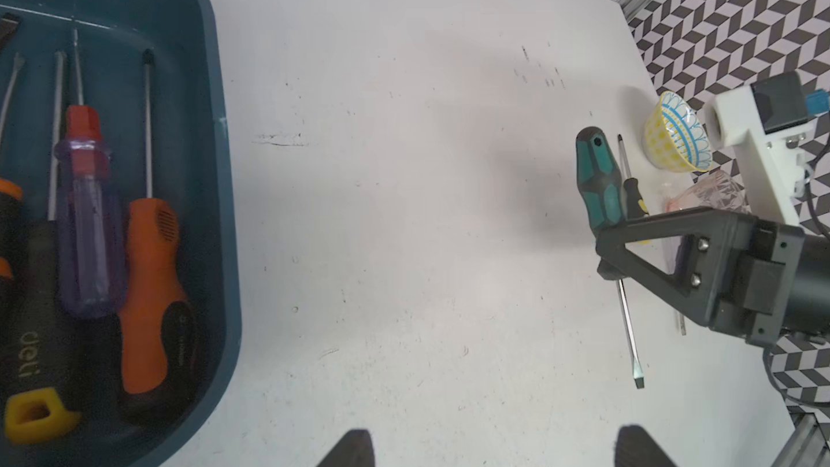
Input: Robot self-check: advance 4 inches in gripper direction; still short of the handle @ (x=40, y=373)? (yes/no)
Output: no
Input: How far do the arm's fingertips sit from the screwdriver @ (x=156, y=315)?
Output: Close to 0.169 metres.
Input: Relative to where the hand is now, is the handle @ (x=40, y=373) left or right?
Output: Going by the photo, left.
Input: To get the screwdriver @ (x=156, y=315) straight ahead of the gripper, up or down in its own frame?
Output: Shift down.
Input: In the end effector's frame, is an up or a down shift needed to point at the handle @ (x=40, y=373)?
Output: The gripper should go down.
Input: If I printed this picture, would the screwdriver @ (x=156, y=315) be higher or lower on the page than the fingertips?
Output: In the picture, the screwdriver @ (x=156, y=315) appears higher than the fingertips.
